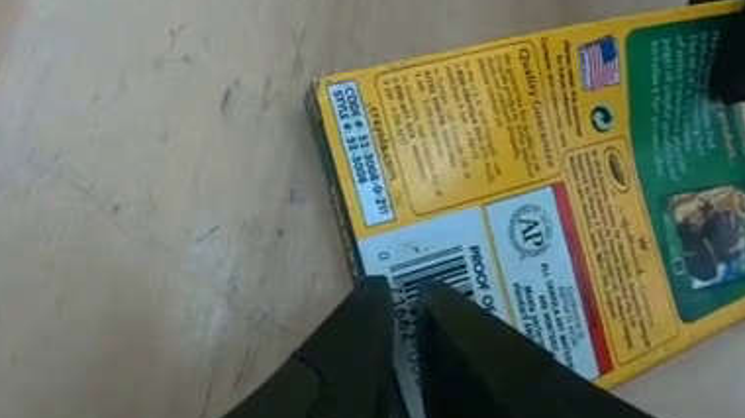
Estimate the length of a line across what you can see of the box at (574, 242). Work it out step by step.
Actual span ≈ 6.8 cm
Opposite edges: (519, 37), (613, 384)
Span in the image = sqrt((613 - 519)^2 + (384 - 37)^2) = 360 px
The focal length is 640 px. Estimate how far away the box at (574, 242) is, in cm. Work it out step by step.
Depth = focal length * actual span / span in the image = 640 * 6.8 / 360 = 12.1 cm
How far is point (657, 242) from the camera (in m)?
0.130
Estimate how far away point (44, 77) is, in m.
0.105
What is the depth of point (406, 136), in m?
0.113
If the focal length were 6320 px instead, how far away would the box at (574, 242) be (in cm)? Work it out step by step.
Depth = focal length * actual span / span in the image = 6320 * 6.8 / 360 = 119.4 cm
